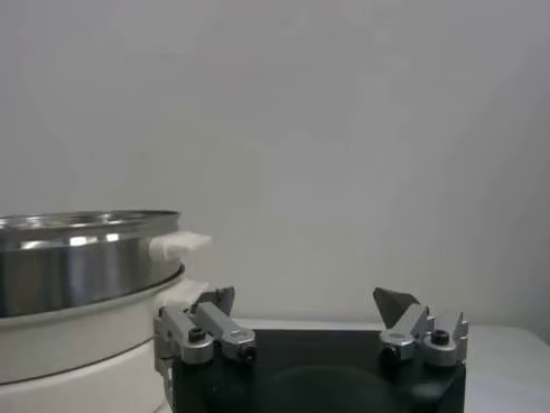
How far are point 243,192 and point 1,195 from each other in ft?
1.789

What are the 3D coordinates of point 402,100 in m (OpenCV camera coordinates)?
(0.226, -0.187, 0.650)

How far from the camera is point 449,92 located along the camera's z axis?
633 mm

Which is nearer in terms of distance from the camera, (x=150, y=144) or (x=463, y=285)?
(x=463, y=285)

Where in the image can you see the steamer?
[38,264]

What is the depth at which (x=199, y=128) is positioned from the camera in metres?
0.727

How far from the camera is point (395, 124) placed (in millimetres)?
656

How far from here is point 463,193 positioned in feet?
2.110

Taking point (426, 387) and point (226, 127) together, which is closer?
point (426, 387)

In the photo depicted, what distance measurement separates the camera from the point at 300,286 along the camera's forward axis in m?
0.708

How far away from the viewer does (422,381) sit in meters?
0.130

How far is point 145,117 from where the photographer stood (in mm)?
747

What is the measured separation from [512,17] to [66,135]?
2.816 ft

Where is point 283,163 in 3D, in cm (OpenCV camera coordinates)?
(1.8, -8.1, 70.1)

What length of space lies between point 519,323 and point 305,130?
1.690ft

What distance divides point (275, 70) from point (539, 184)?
19.96 inches

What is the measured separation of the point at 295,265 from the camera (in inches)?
27.93

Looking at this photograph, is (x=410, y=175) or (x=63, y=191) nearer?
(x=410, y=175)
